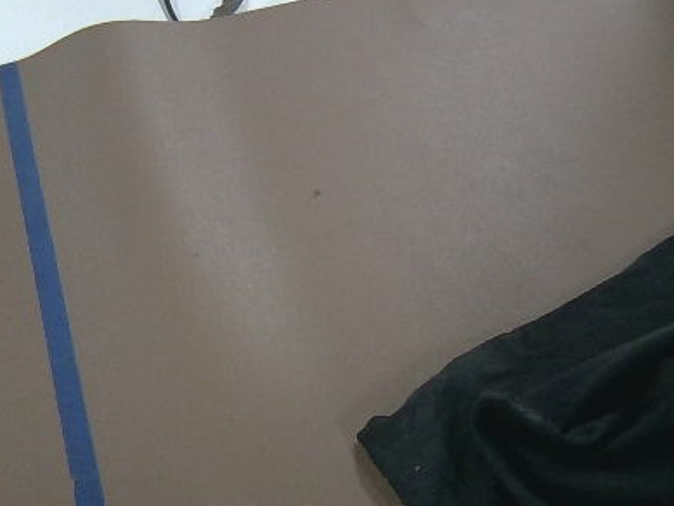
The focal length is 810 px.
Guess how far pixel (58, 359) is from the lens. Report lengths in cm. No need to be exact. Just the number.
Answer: 33
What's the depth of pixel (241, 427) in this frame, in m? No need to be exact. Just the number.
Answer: 0.31
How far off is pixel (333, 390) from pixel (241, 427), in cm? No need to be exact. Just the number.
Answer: 4
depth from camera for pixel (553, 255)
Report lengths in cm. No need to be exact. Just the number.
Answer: 35
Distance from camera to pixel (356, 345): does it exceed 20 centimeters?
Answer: yes
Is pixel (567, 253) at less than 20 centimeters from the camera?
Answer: no
